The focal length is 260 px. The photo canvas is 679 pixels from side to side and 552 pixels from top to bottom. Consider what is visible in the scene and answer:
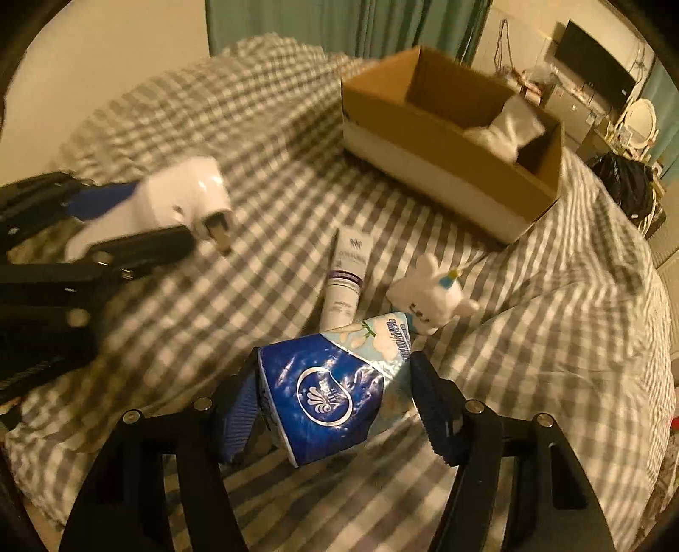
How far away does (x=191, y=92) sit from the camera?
0.656 feet

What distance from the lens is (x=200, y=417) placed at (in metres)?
0.065

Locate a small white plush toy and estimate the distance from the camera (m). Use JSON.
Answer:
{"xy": [429, 297], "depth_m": 0.166}

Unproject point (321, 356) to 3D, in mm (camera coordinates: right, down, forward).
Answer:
(-7, 29, 101)

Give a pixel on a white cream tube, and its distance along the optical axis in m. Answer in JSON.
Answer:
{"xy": [346, 276], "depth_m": 0.202}

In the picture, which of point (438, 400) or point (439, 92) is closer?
point (438, 400)

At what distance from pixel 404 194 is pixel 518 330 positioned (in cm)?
18.3

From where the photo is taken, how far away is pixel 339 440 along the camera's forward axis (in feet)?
0.299

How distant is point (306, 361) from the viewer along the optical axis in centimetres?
9.9

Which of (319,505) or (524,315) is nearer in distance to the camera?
(319,505)

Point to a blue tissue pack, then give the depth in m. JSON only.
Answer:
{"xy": [331, 387], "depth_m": 0.097}

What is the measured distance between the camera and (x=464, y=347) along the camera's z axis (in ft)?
0.514

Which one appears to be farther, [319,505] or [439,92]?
[439,92]

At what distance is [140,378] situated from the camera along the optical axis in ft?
0.416

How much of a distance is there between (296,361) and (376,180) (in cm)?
23.4

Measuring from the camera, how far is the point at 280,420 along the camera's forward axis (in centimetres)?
8.7

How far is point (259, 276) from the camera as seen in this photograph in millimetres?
195

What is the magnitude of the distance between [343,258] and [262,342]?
9.2 cm

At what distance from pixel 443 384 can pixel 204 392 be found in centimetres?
13.5

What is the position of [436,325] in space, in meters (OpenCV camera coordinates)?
(0.069, 0.029, 0.176)
